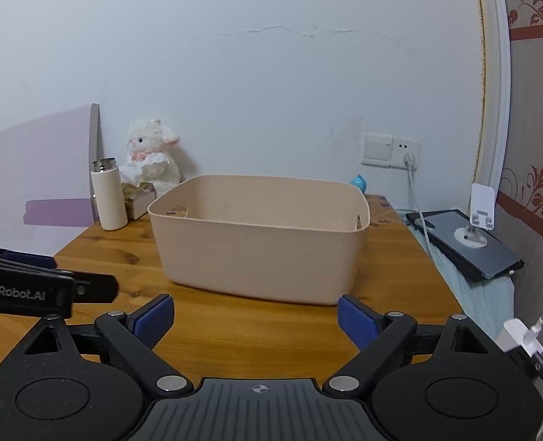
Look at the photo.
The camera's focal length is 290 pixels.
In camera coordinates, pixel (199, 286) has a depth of 40 centimeters.
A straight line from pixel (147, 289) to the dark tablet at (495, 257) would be 76 centimeters long.
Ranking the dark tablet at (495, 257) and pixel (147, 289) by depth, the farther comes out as the dark tablet at (495, 257).
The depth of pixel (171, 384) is 5 centimeters.
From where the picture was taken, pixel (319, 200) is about 51 centimeters away.
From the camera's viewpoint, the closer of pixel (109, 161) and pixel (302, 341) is pixel (302, 341).
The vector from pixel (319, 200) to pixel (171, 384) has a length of 48 centimeters.
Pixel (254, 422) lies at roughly 4 centimeters from the camera.
